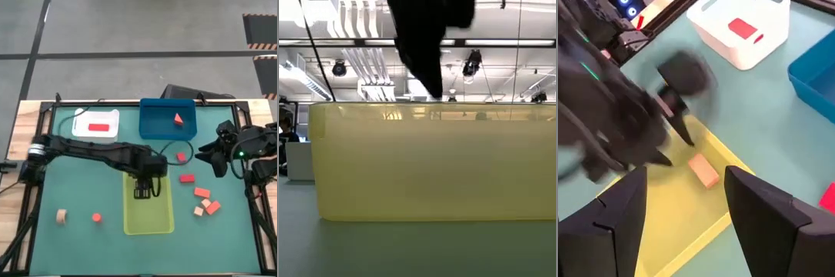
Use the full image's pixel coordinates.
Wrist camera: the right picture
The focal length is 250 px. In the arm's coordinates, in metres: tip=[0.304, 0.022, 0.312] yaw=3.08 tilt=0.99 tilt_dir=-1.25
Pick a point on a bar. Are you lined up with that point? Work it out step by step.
Bar: pixel (703, 171)
Spot straight below the gripper: (788, 251)
Offset right in the image ≈ -0.110 m
Offset up in the image ≈ 0.137 m
Image right, in the arm's axes = (cos(yaw), sin(yaw)) = (cos(3.08), sin(3.08)) = (-0.998, 0.062)
Image up, in the arm's axes = (-sin(yaw), cos(yaw)) = (-0.062, -0.998)
Move = offset right × image right + offset up × image up = -0.110 × (-0.998, 0.062) + 0.137 × (-0.062, -0.998) = (0.101, -0.144) m
New position = tip + move = (0.304, 0.022) + (0.101, -0.144) = (0.405, -0.122) m
Length of the move = √(0.101² + (-0.144)²) = 0.176 m
Lined up (within 0.02 m)? 0.176 ≥ 0.02, so no
